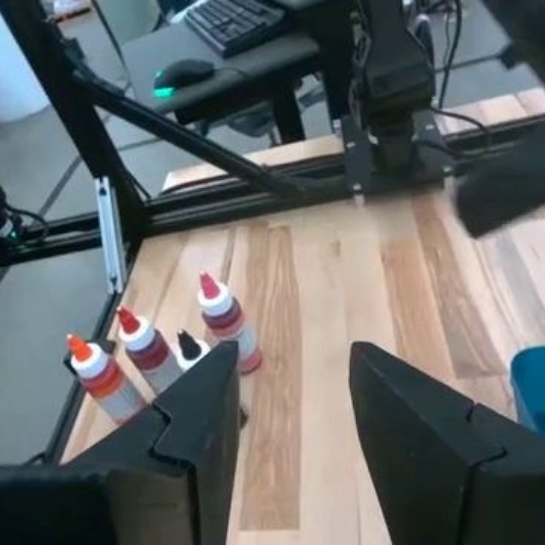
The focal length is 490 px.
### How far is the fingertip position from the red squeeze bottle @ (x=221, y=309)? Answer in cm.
About 31.4 cm.

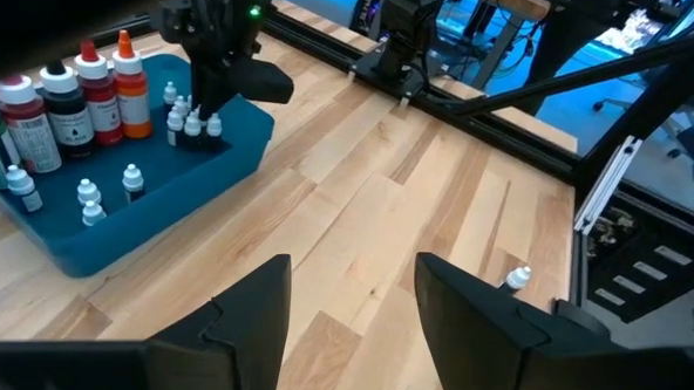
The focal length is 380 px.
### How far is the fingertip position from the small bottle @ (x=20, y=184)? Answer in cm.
About 35.2 cm.

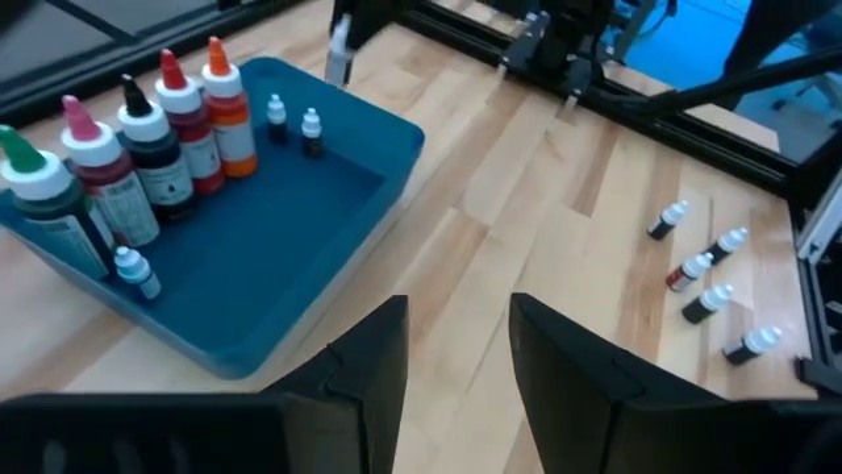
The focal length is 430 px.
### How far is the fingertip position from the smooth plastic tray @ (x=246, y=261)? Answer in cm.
About 27.5 cm.

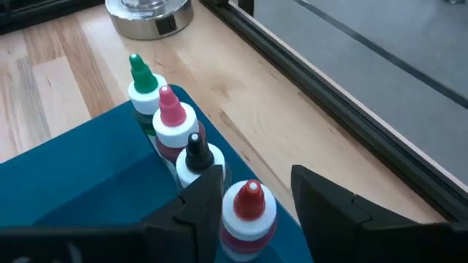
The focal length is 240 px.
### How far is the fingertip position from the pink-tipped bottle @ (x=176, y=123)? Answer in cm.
About 6.0 cm.

